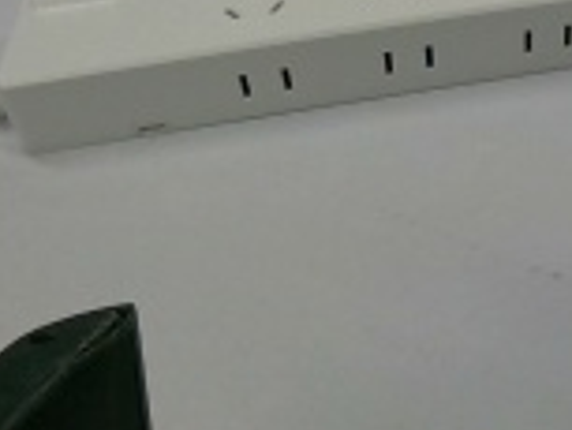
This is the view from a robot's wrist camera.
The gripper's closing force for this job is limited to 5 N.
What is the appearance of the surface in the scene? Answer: The surface is plain, pale grey or white, with a few small faint marks.
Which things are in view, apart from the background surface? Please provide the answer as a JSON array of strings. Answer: ["white power strip", "dark pointed object at the lower left"]
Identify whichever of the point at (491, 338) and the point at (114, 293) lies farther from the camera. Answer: point at (114, 293)
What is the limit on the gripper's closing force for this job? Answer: The limit is 5 N.
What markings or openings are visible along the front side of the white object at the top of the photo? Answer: Pairs of narrow, dark vertical slots are visible along its front side.
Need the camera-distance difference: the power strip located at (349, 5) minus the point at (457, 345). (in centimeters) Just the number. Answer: 7.5
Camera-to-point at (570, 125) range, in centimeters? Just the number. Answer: 23.1
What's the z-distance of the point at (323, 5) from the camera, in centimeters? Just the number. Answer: 25.7
